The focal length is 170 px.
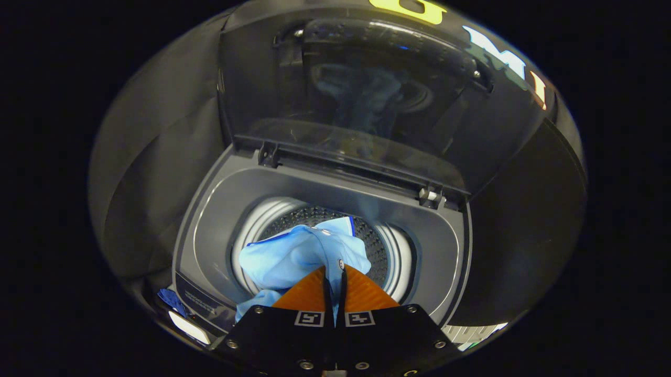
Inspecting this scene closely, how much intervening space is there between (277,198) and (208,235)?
0.398 ft

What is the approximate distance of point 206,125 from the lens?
1.348ft

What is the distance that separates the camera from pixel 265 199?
0.244 meters

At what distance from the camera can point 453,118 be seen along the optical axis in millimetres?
126

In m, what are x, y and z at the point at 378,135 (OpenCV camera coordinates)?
(0.043, -0.075, 0.172)

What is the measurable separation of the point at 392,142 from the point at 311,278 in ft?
0.563

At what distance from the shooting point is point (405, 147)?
0.176m

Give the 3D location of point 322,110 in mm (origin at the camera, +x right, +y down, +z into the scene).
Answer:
(-18, -104, 160)

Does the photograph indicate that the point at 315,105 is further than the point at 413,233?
No

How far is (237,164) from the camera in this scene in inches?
8.01

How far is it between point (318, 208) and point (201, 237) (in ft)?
0.567

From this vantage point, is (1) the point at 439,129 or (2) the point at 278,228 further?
(2) the point at 278,228

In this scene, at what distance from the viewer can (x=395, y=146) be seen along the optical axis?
178mm

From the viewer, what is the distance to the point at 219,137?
1.621 ft

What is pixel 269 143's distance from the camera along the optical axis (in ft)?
0.645

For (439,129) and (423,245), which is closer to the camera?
(439,129)

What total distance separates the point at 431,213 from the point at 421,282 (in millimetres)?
120

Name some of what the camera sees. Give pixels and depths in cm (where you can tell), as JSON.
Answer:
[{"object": "control panel", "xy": [199, 306]}, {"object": "light blue garment", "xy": [293, 256]}, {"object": "dark see-through lid", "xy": [367, 104]}, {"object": "grey washing machine", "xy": [209, 230], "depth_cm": 17.3}, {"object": "perforated steel drum", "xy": [377, 246]}]
